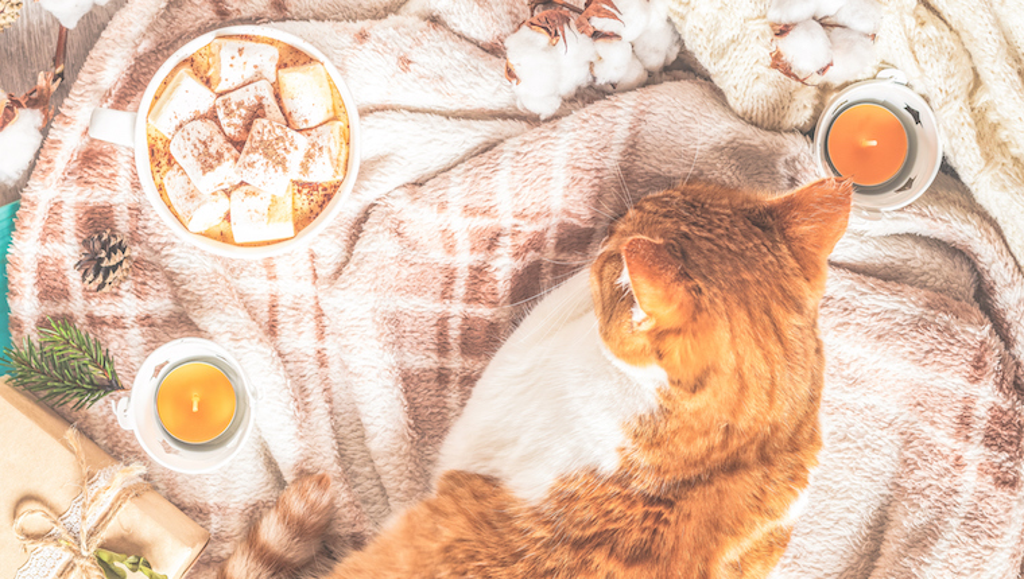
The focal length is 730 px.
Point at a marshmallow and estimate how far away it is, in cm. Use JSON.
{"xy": [205, 155], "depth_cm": 32.1}
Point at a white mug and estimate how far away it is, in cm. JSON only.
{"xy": [135, 139], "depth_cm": 31.8}
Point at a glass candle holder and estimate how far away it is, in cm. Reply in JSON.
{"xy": [880, 143], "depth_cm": 35.9}
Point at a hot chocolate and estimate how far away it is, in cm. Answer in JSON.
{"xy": [252, 121], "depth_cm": 32.8}
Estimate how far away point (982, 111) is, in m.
0.369
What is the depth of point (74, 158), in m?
0.370
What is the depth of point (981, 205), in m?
0.376
